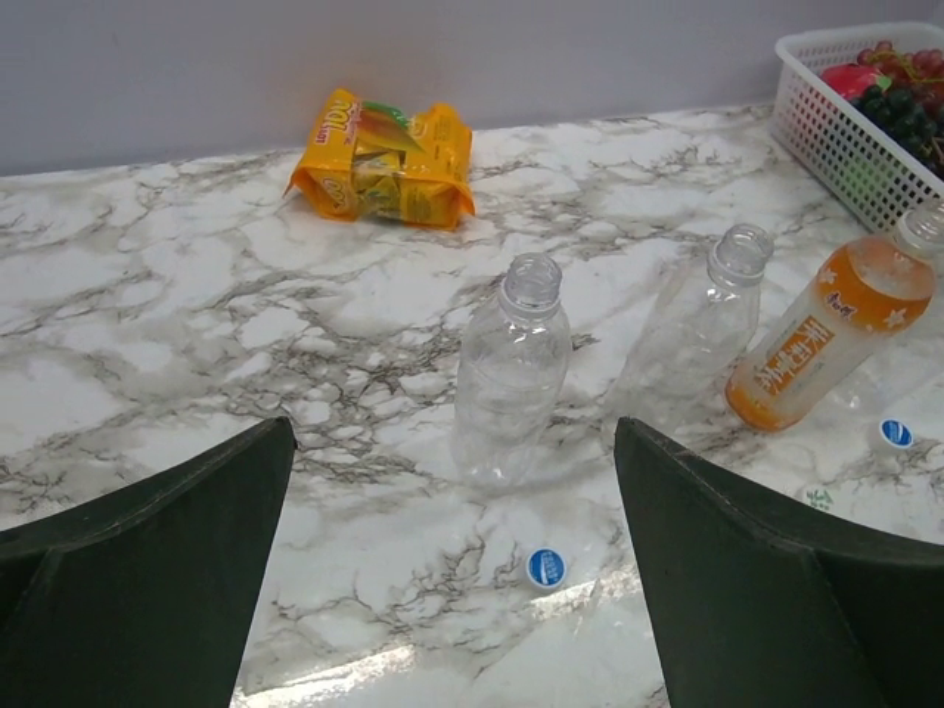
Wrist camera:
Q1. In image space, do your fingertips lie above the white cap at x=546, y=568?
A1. Yes

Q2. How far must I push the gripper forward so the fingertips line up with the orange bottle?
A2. About 17.5 cm

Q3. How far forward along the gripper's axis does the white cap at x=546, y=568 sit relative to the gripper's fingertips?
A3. About 6.3 cm

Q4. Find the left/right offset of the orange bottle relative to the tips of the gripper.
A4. Right: 24.8 cm

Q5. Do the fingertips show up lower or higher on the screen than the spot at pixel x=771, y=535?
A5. Higher

